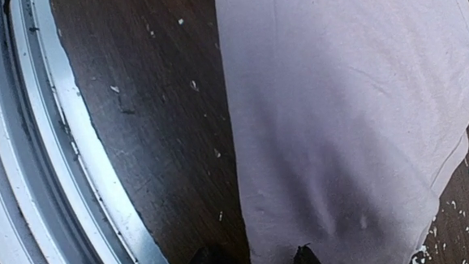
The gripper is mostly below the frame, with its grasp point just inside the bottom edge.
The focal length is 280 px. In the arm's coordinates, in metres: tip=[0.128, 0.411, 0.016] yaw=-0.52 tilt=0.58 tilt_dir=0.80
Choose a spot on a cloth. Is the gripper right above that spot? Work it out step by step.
Cloth: pixel (356, 73)
Where the gripper would land: (251, 255)
Gap right in the picture: about 0.050 m
Gap up in the picture: about 0.074 m
Picture right, in the arm's axes = (cos(yaw), sin(yaw)) = (cos(-0.52), sin(-0.52)) = (0.868, -0.497)
Picture up, in the arm's axes = (-sin(yaw), cos(yaw)) = (0.497, 0.868)
Move = gap right * picture right + gap up * picture up = 0.050 * (0.868, -0.497) + 0.074 * (0.497, 0.868) = (0.080, 0.039) m
New position = tip + move = (0.128, 0.411) + (0.080, 0.039) = (0.208, 0.450) m
Distance to move = sqrt(0.080^2 + 0.039^2) = 0.089 m
Lined up (within 0.02 m)? 0.089 >= 0.02, so no
